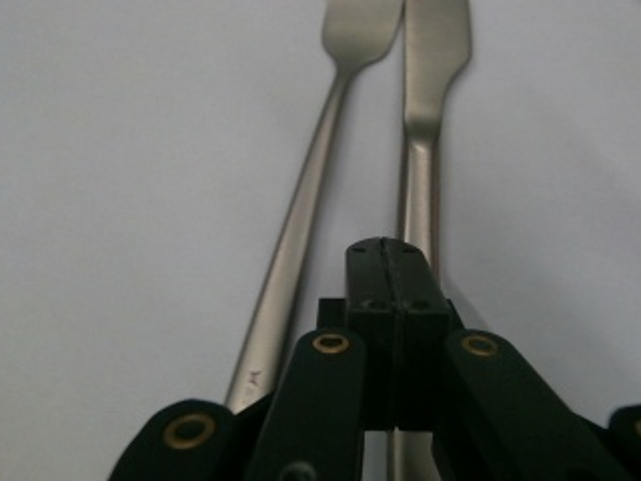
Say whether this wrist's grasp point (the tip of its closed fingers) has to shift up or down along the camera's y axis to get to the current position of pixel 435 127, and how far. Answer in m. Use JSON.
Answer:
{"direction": "up", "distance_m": 0.039}

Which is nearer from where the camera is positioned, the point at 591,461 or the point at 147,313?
the point at 591,461

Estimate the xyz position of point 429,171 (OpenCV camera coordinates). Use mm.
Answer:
(31, -20, 122)

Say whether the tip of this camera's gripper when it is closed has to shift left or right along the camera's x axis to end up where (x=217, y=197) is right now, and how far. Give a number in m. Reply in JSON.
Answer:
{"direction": "left", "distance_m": 0.042}

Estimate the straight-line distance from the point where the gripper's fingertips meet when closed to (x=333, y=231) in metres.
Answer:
0.015

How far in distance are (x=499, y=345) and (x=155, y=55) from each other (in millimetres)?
131

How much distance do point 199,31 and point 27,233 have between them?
80 millimetres

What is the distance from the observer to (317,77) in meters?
0.133

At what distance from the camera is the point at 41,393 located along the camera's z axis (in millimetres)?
113

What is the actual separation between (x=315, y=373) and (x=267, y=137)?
3.31 inches

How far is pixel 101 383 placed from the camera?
0.112 meters

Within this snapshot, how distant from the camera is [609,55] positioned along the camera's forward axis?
13.0 centimetres

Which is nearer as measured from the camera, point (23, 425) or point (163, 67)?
point (23, 425)

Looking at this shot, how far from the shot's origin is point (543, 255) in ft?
0.375

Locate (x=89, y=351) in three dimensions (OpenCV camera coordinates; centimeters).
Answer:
(-6.0, 2.9, 11.5)

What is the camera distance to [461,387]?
0.062 meters

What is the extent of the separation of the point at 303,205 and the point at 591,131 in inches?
3.41

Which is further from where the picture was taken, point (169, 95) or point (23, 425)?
point (169, 95)

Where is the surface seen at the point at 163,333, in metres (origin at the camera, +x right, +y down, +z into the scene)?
(-0.041, 0.024, 0.115)

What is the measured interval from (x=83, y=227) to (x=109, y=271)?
0.016m

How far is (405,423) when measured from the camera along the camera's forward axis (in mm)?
76

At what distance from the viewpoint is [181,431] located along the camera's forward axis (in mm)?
54

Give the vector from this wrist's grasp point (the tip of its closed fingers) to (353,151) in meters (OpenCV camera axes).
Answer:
(-0.003, -0.032, 0.014)

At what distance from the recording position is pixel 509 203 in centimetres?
11.9

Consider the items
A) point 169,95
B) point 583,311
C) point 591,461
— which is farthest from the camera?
point 169,95

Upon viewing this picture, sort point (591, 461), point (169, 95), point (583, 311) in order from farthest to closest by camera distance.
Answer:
1. point (169, 95)
2. point (583, 311)
3. point (591, 461)

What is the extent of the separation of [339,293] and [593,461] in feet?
0.245
